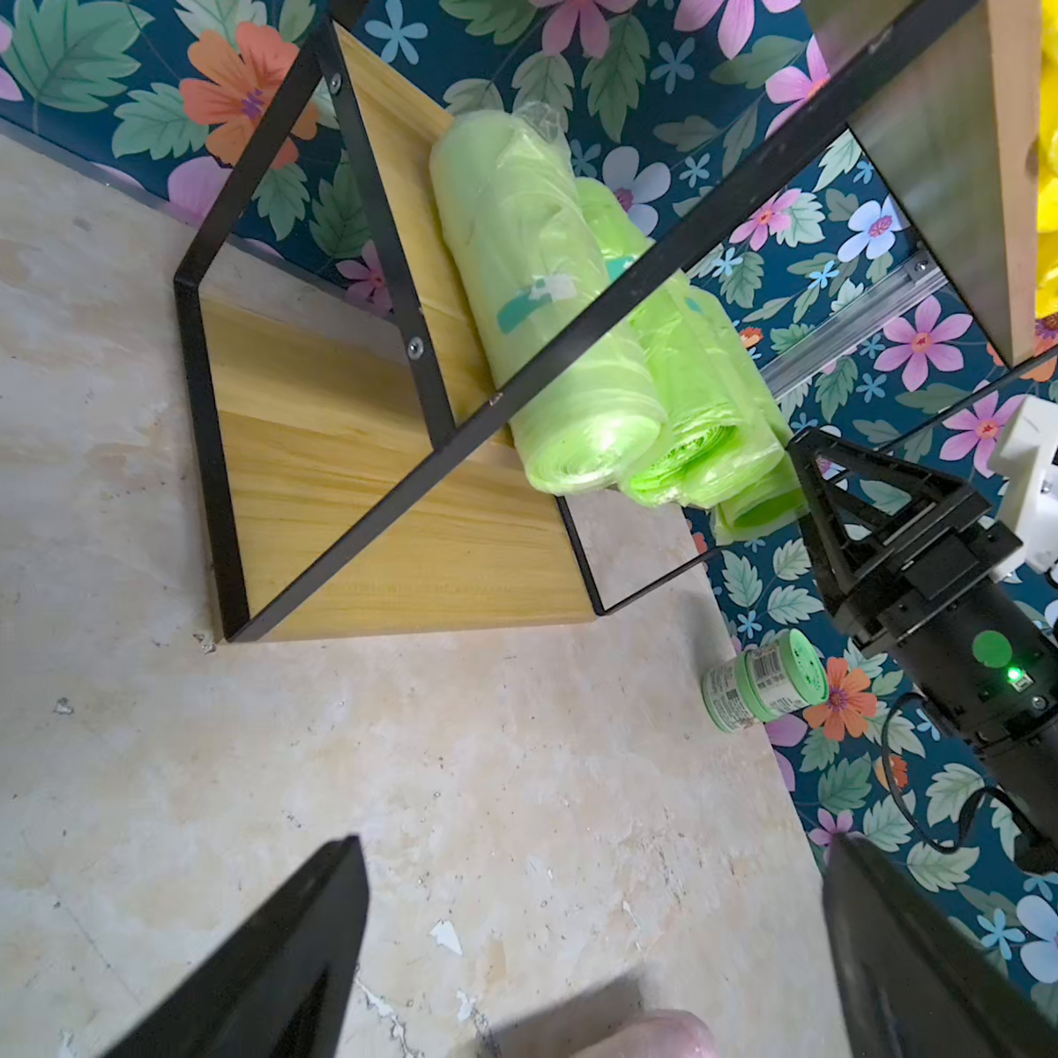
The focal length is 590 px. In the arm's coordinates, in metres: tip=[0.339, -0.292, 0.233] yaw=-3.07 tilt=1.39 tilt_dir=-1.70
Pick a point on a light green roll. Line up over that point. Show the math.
Light green roll: at (515, 229)
Where the gripper would land: (115, 1055)
Offset right in the picture ≈ -0.048 m (measured parallel to the ground, though from here the point appears right of the landing spot)
Offset up in the picture ≈ 0.182 m
Picture right, in the arm's axes = (cos(yaw), sin(yaw)) = (cos(-3.07), sin(-3.07)) = (-0.997, -0.072)
Picture up, in the arm's axes = (-sin(yaw), cos(yaw)) = (0.072, -0.997)
Move = offset right × picture right + offset up × picture up = -0.048 × (-0.997, -0.072) + 0.182 × (0.072, -0.997) = (0.061, -0.178) m
Goal = tip + move = (0.339, -0.292) + (0.061, -0.178) = (0.400, -0.470) m
Length of the move = √(0.061² + (-0.178)²) = 0.188 m
Lined up already (within 0.02 m)? 0.188 ≥ 0.02, so no
